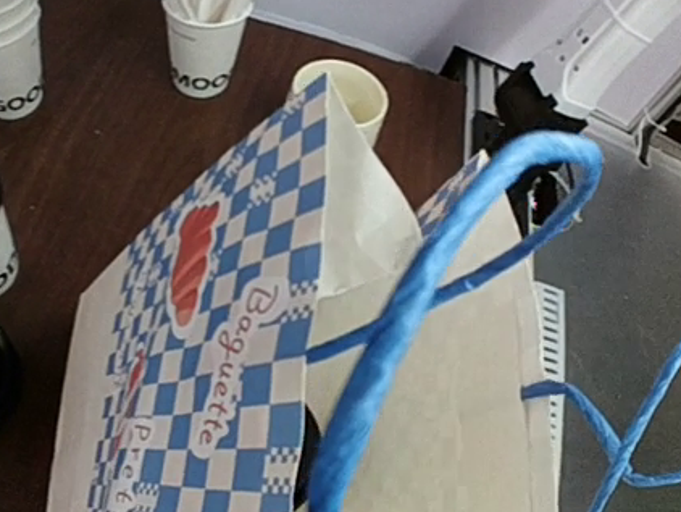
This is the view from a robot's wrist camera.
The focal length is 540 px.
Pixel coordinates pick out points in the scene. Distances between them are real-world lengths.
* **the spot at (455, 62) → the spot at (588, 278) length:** 0.356 metres
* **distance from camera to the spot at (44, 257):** 0.427 metres
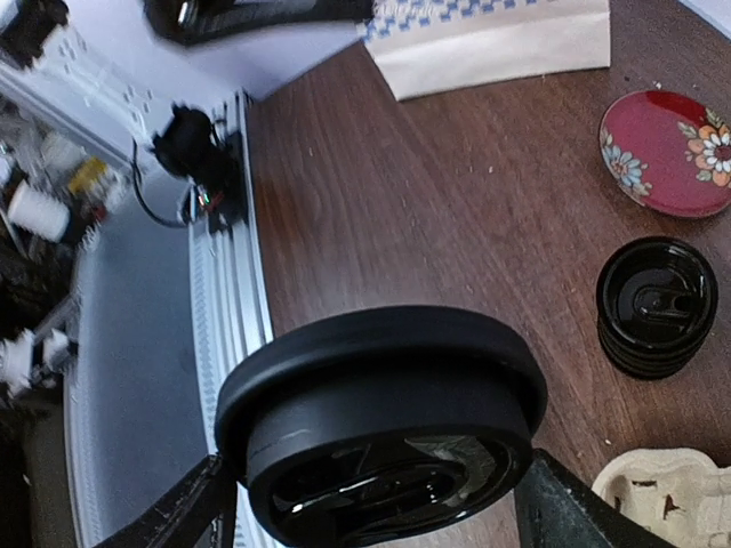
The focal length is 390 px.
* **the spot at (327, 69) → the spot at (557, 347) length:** 0.531 metres
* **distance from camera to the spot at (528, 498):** 0.080 metres
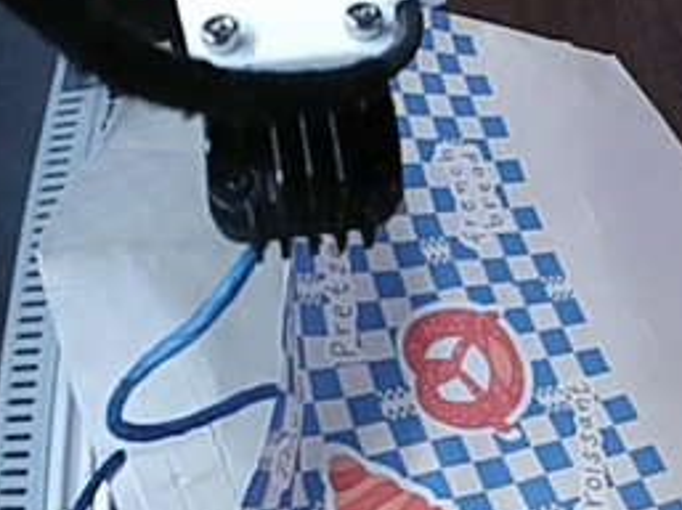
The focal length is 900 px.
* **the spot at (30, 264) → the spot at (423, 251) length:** 0.326 metres
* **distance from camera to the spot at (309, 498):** 0.275 metres
